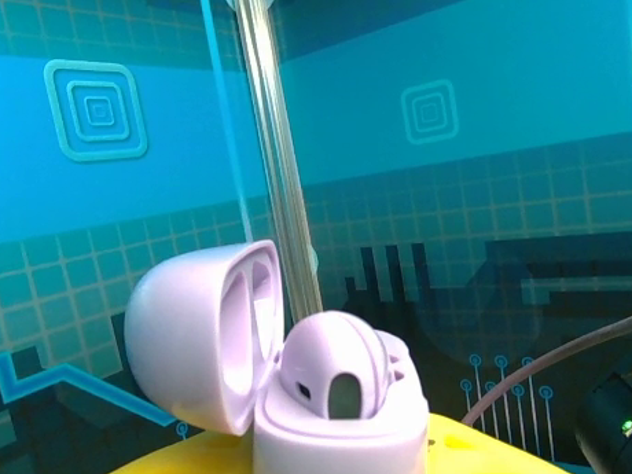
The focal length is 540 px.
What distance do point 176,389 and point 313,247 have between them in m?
0.803

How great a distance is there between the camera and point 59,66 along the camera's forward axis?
61.5 cm

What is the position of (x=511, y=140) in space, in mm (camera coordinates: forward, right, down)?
(650, 240, -118)

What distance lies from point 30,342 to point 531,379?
0.601 m

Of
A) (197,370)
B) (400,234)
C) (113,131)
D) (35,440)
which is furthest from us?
(400,234)

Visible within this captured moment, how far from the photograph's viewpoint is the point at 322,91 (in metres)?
0.802

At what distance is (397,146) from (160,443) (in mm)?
499

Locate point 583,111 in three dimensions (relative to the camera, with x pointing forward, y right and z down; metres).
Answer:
(0.597, 0.303, -0.142)

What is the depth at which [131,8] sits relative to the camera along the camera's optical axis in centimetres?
69.4

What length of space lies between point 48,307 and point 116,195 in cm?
15.3

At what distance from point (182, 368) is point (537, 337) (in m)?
0.690

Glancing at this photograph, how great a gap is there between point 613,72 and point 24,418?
724mm

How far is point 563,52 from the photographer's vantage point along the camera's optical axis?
0.598 metres

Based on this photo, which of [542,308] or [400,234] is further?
[400,234]

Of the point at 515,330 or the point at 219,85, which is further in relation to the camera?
the point at 219,85

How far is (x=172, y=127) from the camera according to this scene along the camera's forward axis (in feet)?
2.390

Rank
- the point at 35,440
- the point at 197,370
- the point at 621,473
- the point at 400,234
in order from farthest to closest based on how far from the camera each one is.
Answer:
the point at 400,234
the point at 35,440
the point at 621,473
the point at 197,370

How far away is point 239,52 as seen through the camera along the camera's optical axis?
835 mm

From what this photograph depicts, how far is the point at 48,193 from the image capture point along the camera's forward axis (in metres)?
0.594

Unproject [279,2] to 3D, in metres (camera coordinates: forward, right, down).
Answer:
(0.818, -0.055, -0.355)

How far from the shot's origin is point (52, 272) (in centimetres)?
58.8

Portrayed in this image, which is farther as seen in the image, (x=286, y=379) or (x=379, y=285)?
(x=379, y=285)

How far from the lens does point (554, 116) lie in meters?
0.616
